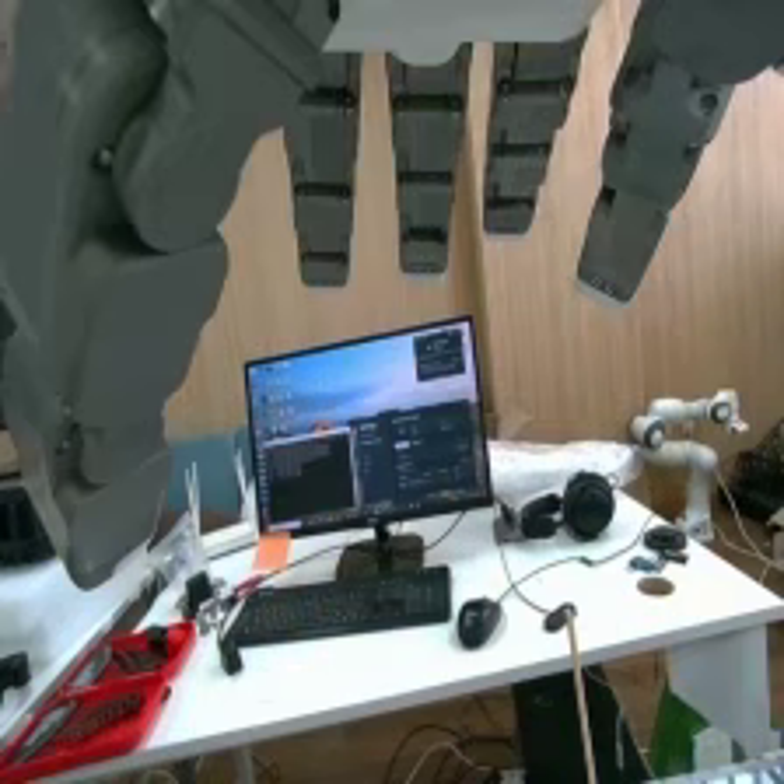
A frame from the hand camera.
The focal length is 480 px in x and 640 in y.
The monitor — depth?
Answer:
Looks like 42.6 inches.
Looking at this picture, how long is the monitor?
Answer:
Somewhere around 20.3 inches.
